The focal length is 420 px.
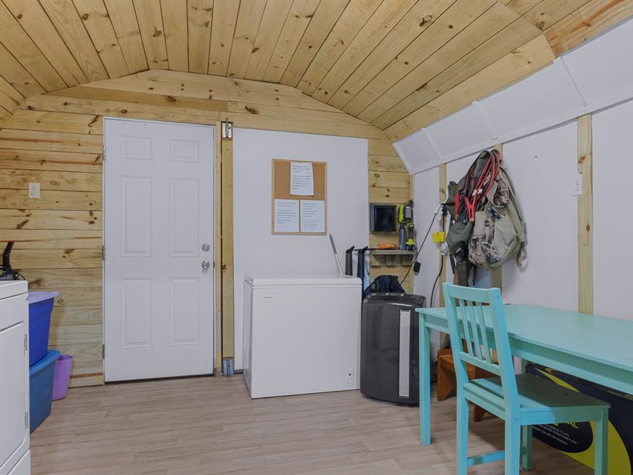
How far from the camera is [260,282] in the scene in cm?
286

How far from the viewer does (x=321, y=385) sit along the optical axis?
3.01 meters

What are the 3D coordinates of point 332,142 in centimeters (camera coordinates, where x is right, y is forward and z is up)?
(14, 367, 84)

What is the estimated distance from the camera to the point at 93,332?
3.12 meters

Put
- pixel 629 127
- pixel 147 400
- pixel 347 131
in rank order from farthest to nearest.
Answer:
pixel 347 131 → pixel 147 400 → pixel 629 127

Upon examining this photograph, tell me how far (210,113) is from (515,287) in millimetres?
2605

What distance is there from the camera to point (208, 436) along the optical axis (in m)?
2.33

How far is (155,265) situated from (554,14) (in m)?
2.99

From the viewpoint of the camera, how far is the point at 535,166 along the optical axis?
2.48 metres

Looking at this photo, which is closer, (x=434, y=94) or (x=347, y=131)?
(x=434, y=94)

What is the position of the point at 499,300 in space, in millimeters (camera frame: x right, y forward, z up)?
(690, 1585, -238)

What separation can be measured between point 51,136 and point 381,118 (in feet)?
8.47

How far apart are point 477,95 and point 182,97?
2.20 metres

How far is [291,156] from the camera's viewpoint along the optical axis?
3.57 meters

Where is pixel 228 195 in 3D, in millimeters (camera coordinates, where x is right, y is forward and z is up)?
(-718, 3374, 342)

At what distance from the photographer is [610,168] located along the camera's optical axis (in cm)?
205

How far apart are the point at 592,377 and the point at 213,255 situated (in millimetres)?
2661

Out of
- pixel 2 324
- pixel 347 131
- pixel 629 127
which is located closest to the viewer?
pixel 2 324

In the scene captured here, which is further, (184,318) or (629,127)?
(184,318)

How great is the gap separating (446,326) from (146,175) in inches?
97.8

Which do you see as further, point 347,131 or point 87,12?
point 347,131

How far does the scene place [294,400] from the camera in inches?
113

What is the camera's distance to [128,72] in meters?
3.15
